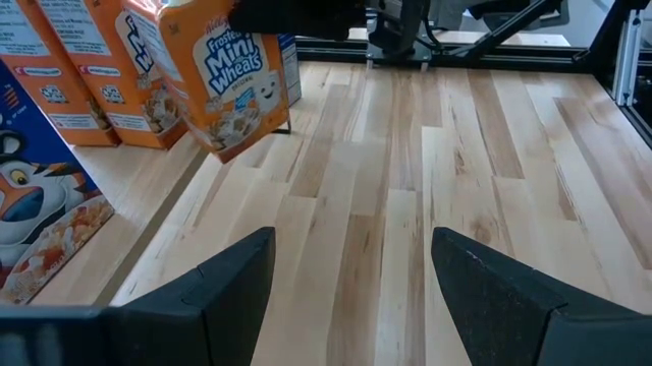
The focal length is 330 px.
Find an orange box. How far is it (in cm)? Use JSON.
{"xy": [220, 65], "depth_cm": 20.9}
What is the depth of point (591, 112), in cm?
53.3
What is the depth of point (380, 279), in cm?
34.2
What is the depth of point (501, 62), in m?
0.631
